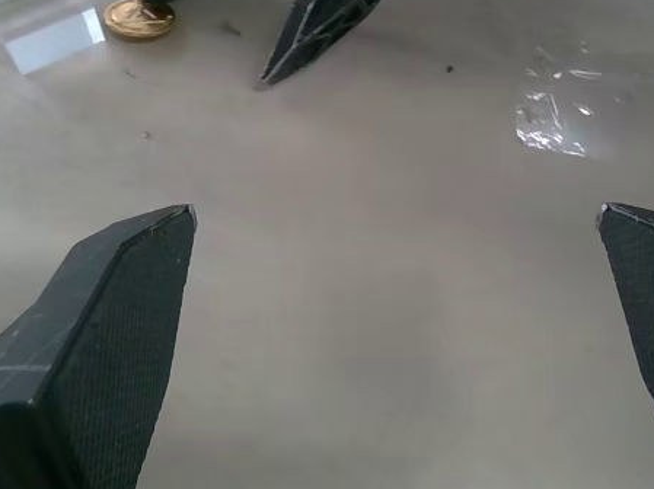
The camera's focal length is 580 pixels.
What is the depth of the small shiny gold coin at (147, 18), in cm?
19.1
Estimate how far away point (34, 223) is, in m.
0.152
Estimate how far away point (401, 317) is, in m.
0.150
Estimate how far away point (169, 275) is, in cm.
8.8
